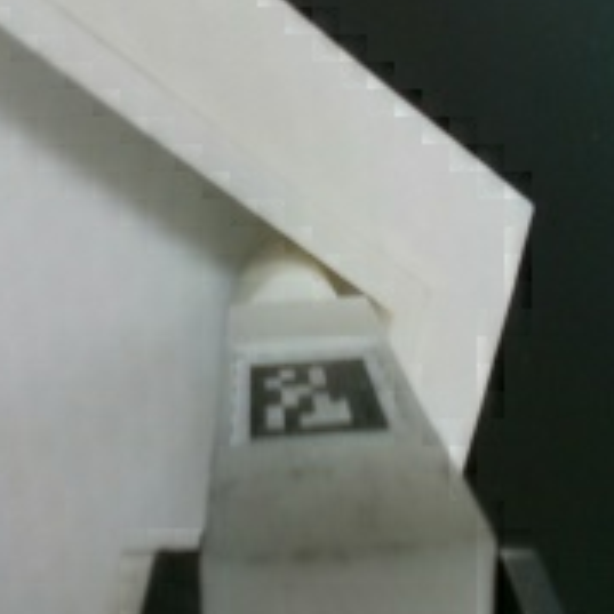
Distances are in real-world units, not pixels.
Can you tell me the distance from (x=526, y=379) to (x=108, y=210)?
12.8 cm

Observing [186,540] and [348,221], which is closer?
[348,221]

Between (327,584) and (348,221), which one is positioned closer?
(327,584)

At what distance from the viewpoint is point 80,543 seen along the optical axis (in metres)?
0.16

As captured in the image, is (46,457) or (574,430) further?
(574,430)

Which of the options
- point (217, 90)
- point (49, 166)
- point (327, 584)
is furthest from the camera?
point (49, 166)

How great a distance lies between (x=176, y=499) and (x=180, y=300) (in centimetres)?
3.4

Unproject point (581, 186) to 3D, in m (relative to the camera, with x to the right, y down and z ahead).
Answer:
(0.083, -0.020, 0.167)

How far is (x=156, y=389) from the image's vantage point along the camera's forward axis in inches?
6.05

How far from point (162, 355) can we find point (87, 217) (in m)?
0.03

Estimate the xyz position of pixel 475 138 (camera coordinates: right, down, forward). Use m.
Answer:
(0.049, -0.028, 0.160)

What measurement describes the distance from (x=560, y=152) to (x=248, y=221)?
0.307ft

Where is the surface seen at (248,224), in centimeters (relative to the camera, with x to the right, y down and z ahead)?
(-1.6, -1.3, 15.1)

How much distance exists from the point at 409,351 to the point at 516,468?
6.3 centimetres

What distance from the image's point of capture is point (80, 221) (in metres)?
0.14

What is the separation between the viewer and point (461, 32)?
155 mm

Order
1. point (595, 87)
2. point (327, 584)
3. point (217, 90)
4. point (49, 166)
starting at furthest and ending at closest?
point (595, 87) → point (49, 166) → point (217, 90) → point (327, 584)

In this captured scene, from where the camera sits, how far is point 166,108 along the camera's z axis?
0.12 m

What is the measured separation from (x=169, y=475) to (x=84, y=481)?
0.079 feet

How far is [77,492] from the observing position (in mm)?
154

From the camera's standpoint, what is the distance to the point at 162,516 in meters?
0.16

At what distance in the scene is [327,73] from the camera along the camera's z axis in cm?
12.3

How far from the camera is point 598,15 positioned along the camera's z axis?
161mm
